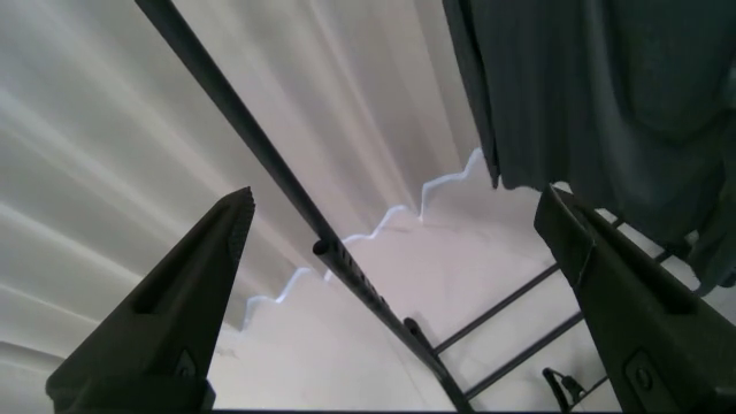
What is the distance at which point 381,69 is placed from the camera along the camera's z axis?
1.045 m

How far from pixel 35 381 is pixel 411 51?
1503 mm

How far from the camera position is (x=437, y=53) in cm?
108.0

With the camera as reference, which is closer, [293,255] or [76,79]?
[76,79]

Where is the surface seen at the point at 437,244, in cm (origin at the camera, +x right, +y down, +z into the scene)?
(25.3, 12.4, 130.5)

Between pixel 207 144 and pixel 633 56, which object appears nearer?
pixel 633 56

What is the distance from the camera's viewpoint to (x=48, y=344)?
1069 mm

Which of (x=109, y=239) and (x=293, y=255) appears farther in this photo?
(x=293, y=255)

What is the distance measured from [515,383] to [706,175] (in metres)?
0.697

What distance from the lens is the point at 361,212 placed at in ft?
4.472

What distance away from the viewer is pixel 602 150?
1.874ft

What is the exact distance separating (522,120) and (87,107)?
2.887ft

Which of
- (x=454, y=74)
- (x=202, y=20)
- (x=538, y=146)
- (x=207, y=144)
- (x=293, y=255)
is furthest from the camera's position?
(x=293, y=255)

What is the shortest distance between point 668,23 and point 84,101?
3.281 ft

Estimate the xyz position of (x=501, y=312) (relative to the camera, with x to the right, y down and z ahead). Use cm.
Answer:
(40.0, 30.1, 108.8)

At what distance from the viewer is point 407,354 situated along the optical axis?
3.659ft

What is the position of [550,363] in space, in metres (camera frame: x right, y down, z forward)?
(0.485, 0.406, 0.971)

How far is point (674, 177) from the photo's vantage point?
0.525m

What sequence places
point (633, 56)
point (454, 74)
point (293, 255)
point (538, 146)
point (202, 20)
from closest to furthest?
point (633, 56), point (538, 146), point (202, 20), point (454, 74), point (293, 255)

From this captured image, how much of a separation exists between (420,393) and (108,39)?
1127mm

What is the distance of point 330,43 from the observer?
3.060ft

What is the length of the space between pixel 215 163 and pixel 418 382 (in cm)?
83.0

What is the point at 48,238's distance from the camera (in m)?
0.901
